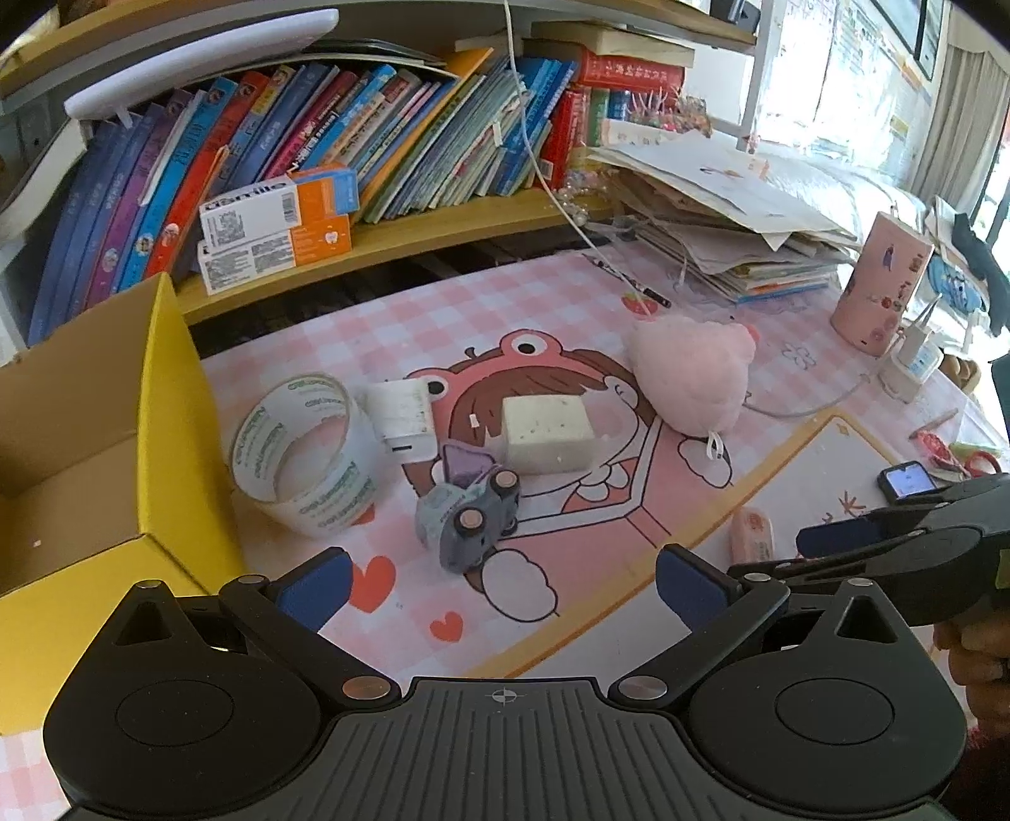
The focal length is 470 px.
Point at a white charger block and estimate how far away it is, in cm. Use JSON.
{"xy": [403, 417], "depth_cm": 28.3}
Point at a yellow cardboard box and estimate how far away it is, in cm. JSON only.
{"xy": [171, 441], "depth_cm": 17.1}
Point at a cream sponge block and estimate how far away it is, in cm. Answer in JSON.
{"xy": [546, 432], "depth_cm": 27.7}
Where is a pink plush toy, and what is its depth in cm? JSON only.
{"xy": [690, 372], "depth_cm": 28.2}
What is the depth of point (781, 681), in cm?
5.4
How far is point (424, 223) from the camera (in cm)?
45.8
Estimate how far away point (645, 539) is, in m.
0.265
